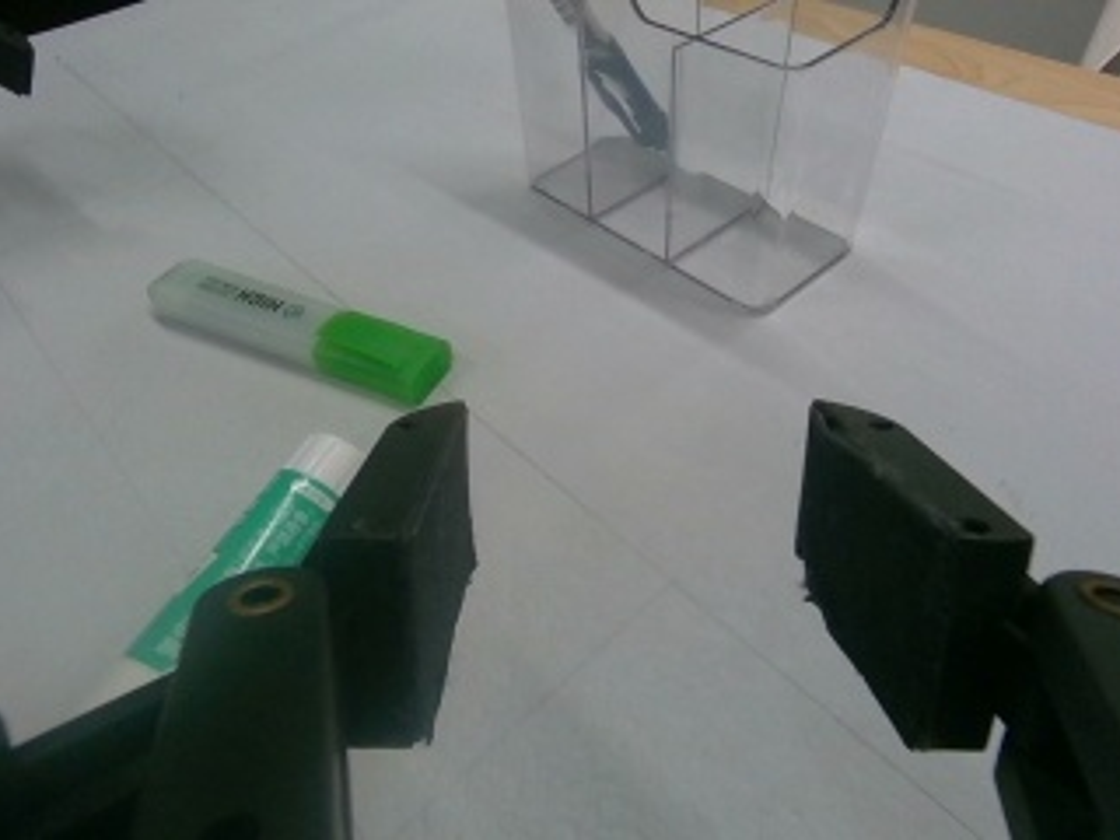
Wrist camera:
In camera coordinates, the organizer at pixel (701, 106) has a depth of 226 mm.
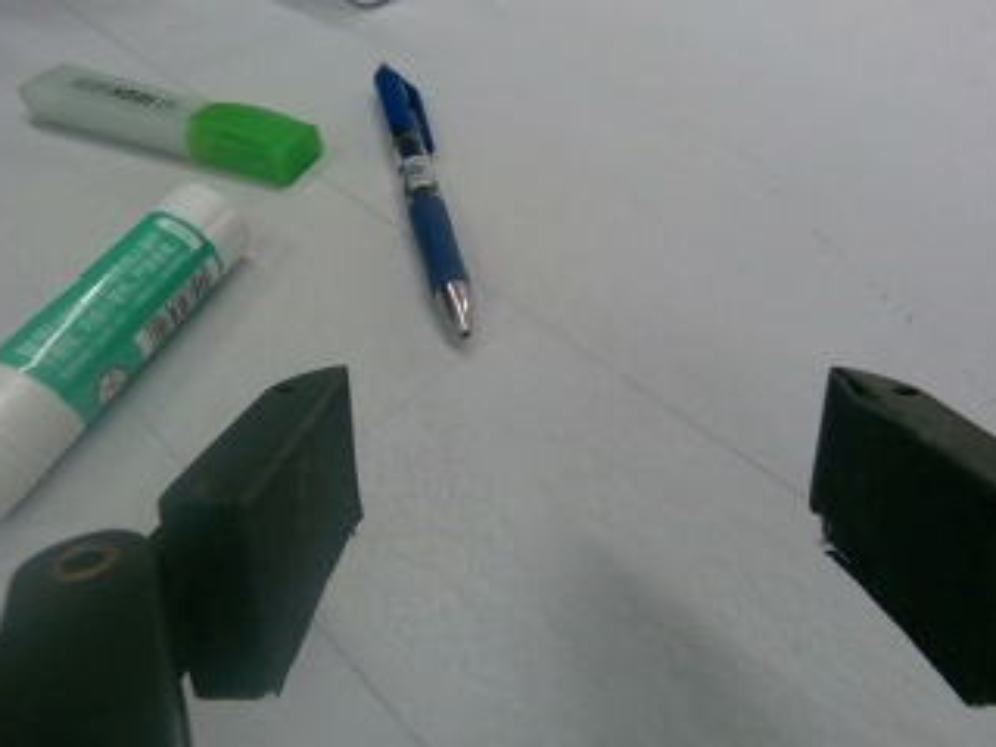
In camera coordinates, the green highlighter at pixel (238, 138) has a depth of 225 mm.
